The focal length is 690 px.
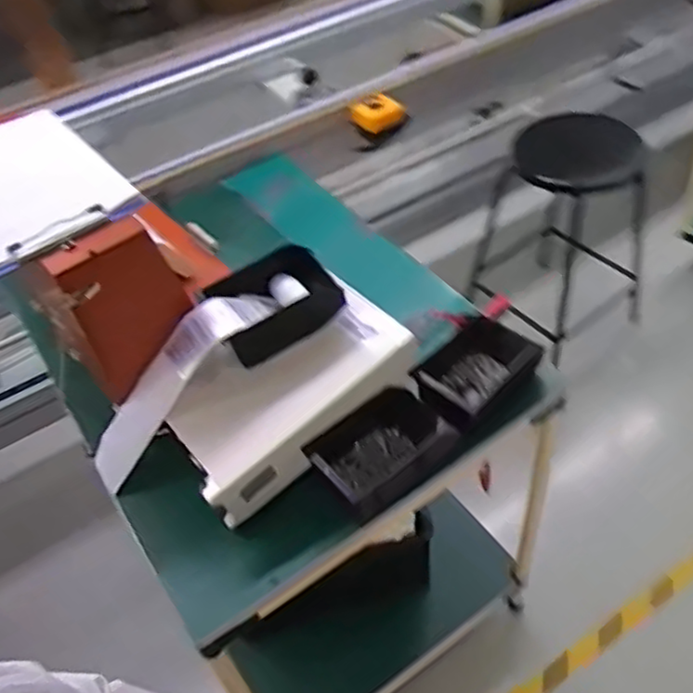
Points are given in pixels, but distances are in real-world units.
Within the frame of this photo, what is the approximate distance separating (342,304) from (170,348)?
0.739 feet

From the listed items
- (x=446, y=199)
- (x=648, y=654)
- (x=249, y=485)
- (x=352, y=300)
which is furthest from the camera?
(x=446, y=199)

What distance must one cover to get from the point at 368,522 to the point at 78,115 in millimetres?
1205

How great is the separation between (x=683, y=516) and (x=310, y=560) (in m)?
1.89

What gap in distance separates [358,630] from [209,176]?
0.94 metres

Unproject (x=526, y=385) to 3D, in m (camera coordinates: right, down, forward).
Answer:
(0.238, 0.052, 0.921)

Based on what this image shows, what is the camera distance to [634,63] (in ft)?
8.20

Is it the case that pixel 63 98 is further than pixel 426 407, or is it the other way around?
pixel 63 98

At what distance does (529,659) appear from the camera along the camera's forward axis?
141.5 cm

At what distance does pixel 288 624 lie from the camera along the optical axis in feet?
4.40

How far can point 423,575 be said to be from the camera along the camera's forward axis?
1390mm

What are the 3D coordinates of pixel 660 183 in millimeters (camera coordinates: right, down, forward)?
(1013, -525, 2237)

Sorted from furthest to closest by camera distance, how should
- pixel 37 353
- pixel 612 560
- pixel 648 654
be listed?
pixel 612 560 > pixel 37 353 > pixel 648 654

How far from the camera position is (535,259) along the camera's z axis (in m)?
2.09

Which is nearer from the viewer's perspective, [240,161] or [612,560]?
[240,161]

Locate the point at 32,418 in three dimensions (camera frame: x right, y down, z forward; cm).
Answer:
(-65.6, 15.1, 145.3)

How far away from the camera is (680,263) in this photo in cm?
222.3

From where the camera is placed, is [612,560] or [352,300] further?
[612,560]

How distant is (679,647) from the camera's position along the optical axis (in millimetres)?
1336

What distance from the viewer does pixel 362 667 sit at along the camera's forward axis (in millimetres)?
1401

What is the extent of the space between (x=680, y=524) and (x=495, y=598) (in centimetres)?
119.6

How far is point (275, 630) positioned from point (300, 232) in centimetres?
77.6

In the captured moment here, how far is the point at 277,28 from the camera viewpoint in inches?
68.76
